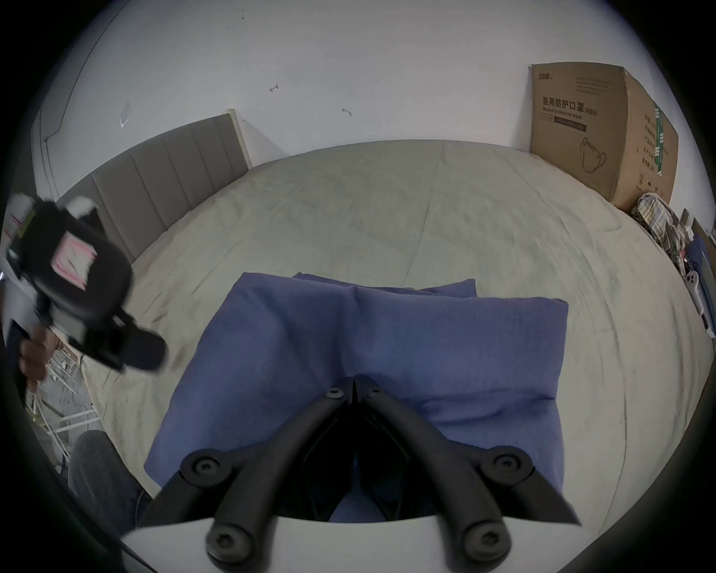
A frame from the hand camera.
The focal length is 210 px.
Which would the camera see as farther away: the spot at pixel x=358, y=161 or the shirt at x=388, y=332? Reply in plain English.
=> The spot at pixel x=358, y=161 is the farther one.
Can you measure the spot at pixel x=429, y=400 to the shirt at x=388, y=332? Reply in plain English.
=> approx 4.5 centimeters
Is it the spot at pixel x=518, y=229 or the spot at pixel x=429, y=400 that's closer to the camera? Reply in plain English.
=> Pretty sure it's the spot at pixel x=429, y=400.
